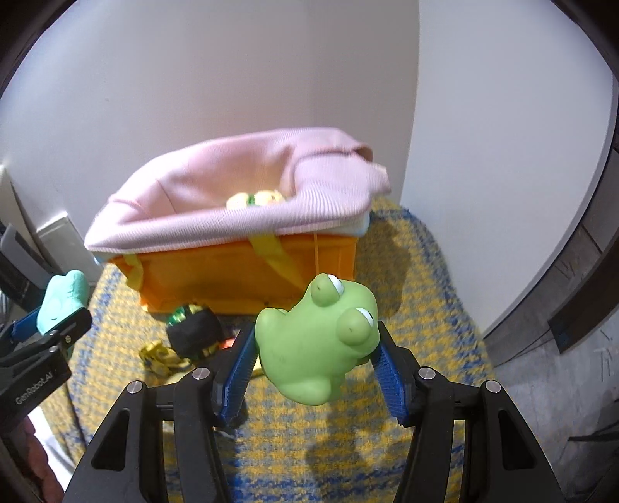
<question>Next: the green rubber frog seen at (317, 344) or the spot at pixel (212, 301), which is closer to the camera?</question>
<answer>green rubber frog seen at (317, 344)</answer>
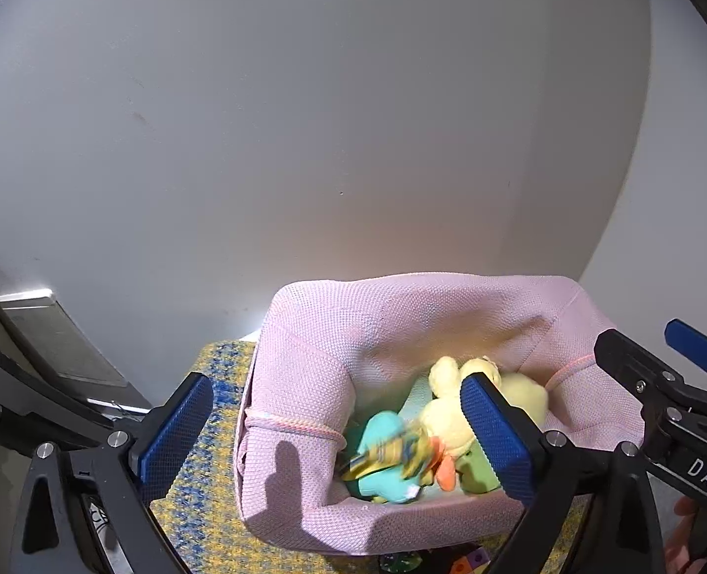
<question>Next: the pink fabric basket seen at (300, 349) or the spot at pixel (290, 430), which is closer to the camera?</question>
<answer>spot at pixel (290, 430)</answer>
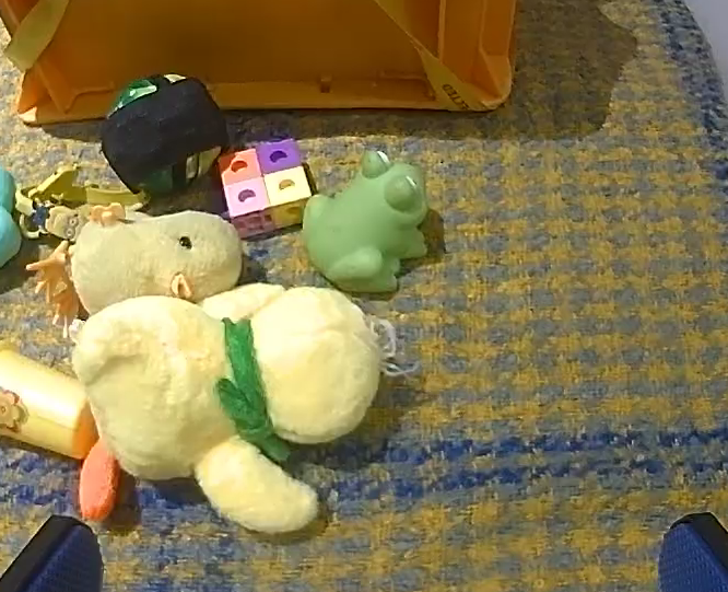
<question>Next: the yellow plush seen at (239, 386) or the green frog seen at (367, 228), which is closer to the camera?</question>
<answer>yellow plush</answer>
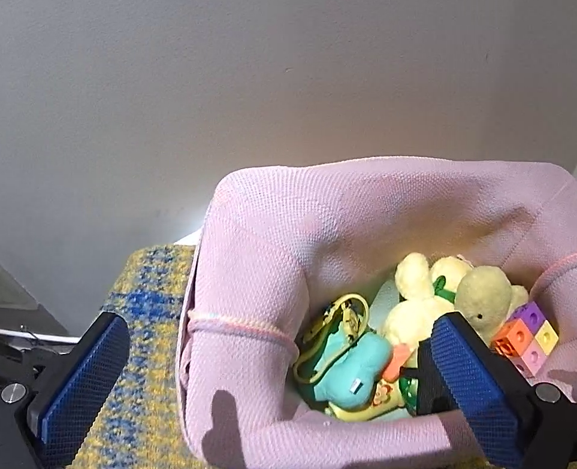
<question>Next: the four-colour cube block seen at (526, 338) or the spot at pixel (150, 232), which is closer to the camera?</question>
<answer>four-colour cube block seen at (526, 338)</answer>
